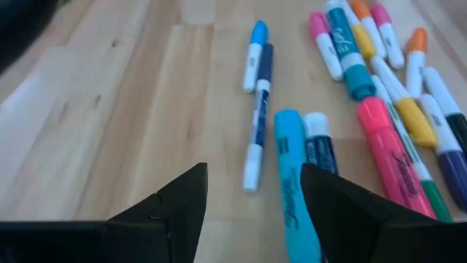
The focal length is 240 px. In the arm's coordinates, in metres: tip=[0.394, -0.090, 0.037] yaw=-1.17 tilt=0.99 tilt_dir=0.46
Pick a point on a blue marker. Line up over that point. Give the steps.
Blue marker: at (253, 161)
Where the gripper would land: (258, 207)
Offset right in the picture ≈ -0.002 m
Offset up in the picture ≈ 0.027 m
Picture right, in the arm's axes = (cos(yaw), sin(yaw)) = (cos(-1.17), sin(-1.17)) = (0.390, -0.921)
Picture up, in the arm's axes = (-sin(yaw), cos(yaw)) = (0.921, 0.390)
Move = offset right × picture right + offset up × picture up = -0.002 × (0.390, -0.921) + 0.027 × (0.921, 0.390) = (0.024, 0.012) m
New position = tip + move = (0.394, -0.090) + (0.024, 0.012) = (0.418, -0.078) m
Distance to move = √(0.024² + 0.012²) = 0.027 m
Lined up to begin with (within 0.02 m)? 0.027 ≥ 0.02, so no
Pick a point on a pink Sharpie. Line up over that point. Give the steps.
Pink Sharpie: at (403, 186)
Where the gripper would land: (258, 207)
Offset right in the picture ≈ 0.082 m
Offset up in the picture ≈ 0.004 m
Picture right, in the arm's axes = (cos(yaw), sin(yaw)) = (cos(-1.17), sin(-1.17)) = (0.390, -0.921)
Picture up, in the arm's axes = (-sin(yaw), cos(yaw)) = (0.921, 0.390)
Move = offset right × picture right + offset up × picture up = 0.082 × (0.390, -0.921) + 0.004 × (0.921, 0.390) = (0.036, -0.074) m
New position = tip + move = (0.394, -0.090) + (0.036, -0.074) = (0.430, -0.164) m
Distance to move = √(0.036² + (-0.074)²) = 0.082 m
Lined up to begin with (within 0.02 m)? 0.082 ≥ 0.02, so no
